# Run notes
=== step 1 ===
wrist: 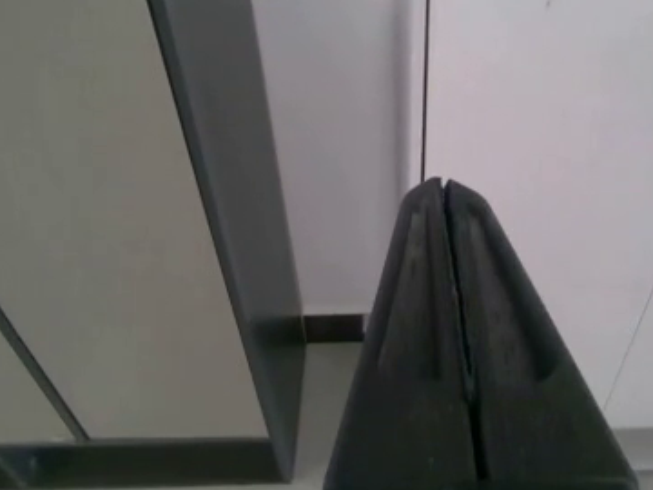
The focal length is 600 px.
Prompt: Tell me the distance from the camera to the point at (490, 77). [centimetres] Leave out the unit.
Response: 46.0

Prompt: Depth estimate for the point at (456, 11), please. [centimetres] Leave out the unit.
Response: 42.9

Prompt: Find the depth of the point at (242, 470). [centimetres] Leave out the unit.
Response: 92.3

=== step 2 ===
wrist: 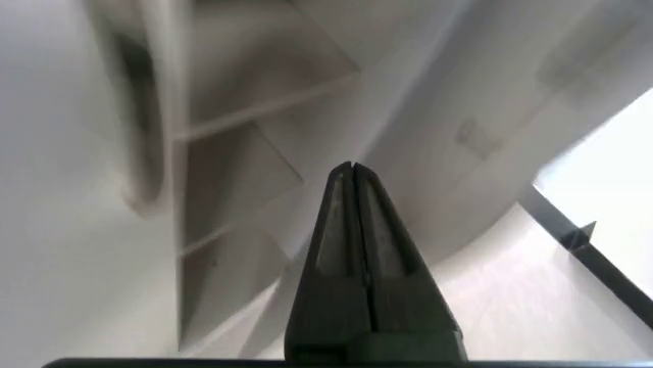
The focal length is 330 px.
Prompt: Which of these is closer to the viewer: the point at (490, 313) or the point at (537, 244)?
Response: point at (490, 313)

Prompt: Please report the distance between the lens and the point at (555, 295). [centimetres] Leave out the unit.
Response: 106.7

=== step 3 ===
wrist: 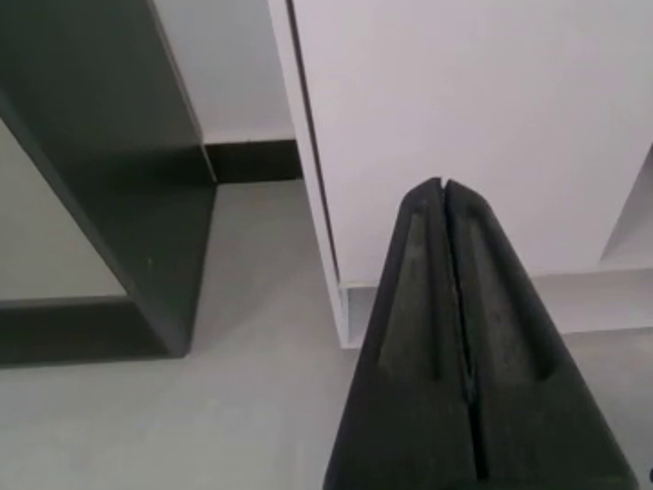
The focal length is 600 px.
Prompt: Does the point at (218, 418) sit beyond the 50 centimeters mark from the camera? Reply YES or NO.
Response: YES

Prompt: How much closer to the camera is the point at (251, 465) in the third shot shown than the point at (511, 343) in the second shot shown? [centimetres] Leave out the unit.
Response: 33.2

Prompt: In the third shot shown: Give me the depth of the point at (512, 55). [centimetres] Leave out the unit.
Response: 36.2

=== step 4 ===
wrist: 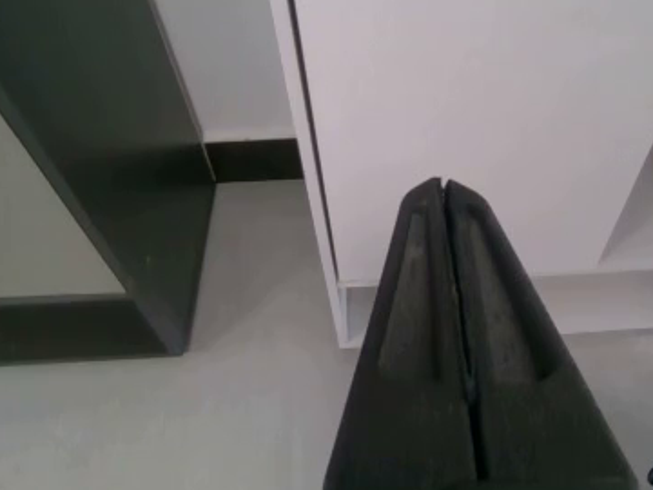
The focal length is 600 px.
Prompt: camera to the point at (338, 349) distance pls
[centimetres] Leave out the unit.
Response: 68.1

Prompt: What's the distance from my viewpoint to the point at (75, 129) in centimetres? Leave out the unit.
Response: 47.9

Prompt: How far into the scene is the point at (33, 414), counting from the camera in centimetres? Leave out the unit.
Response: 67.8

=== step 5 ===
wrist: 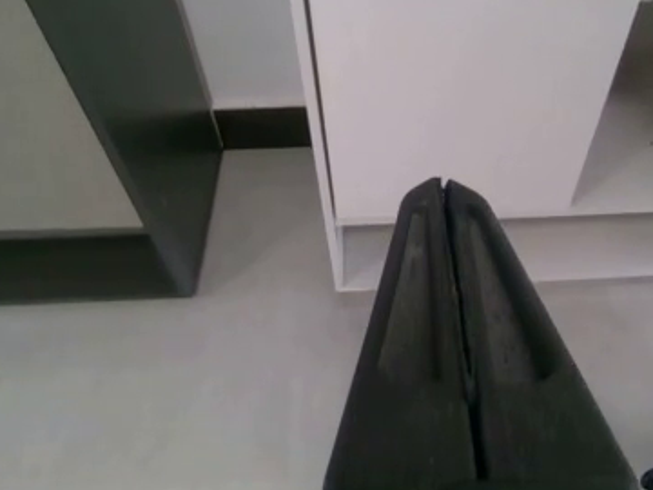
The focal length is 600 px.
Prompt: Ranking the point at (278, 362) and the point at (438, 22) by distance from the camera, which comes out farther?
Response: point at (278, 362)

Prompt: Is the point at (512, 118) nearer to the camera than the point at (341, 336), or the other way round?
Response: point at (512, 118)

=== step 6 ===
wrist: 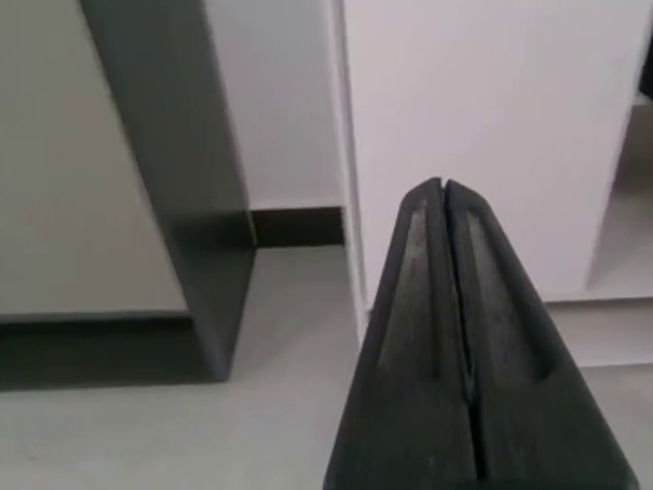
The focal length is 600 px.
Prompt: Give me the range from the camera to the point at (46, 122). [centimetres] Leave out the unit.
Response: 54.4

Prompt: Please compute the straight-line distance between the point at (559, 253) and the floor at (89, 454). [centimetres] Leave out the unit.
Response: 58.5

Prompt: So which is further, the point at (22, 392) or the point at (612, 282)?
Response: point at (22, 392)

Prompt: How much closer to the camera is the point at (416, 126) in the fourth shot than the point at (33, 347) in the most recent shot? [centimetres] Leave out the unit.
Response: 42.0

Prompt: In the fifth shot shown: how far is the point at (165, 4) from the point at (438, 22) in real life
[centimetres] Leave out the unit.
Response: 37.0

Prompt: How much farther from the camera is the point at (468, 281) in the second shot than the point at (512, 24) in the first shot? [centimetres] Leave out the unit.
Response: 61.6

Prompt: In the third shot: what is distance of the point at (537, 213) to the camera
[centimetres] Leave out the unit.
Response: 48.3

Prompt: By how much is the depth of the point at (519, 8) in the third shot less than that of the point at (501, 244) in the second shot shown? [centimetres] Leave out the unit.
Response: 84.0

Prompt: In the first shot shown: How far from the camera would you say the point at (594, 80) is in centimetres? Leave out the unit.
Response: 45.5

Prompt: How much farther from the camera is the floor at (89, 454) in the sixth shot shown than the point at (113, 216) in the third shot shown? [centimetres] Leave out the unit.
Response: 20.0

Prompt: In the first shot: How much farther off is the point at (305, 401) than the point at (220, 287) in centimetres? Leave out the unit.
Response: 38.2

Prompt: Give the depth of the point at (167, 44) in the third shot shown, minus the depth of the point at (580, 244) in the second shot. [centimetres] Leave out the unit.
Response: -49.0

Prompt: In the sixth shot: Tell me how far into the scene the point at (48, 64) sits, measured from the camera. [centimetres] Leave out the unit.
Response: 50.9

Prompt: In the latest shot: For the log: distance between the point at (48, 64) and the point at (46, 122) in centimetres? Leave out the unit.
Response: 5.6

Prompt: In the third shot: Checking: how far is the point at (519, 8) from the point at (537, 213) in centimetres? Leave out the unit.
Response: 19.6

